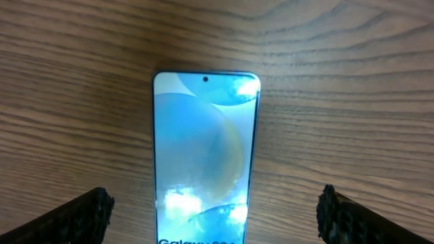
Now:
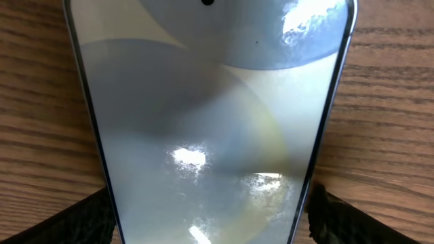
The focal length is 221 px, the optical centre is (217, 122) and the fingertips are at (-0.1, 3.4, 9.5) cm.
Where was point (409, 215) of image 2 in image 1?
[313, 185]
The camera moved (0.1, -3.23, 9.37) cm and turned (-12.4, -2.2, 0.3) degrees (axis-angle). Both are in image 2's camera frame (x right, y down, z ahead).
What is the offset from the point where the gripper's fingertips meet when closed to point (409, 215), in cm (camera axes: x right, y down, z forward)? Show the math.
In image 1: (313, 185)
Lens distortion: small
Without the rotation = (313, 185) rotated by (12.4, 2.2, -0.3) degrees = (320, 136)
Disparity in x = 320 - 409 = -89 px
Pixels from centre = 320 - 217 = 103 px
Depth = (focal length · move right - pixels from centre · move ahead) / disparity = (221 · 0.1 - 103 · 9.37) / (-89) = (22.1 - 965.11) / (-89) = -943.01 / (-89) = 10.6 cm
Right of the camera = (x - centre x) · depth / focal length = (409 - 217) · 10.6 / 221 = 9.2 cm
Down from the camera = (y - centre y) · depth / focal length = (215 - 122) · 10.6 / 221 = 4.5 cm
Offset = (right, down, depth) - fingertips = (9.2, 4.5, 10.6) - (-0.1, 3.4, 9.5) = (9.3, 1.1, 1.1) cm
If I closed now, would that point be between the fingertips? no
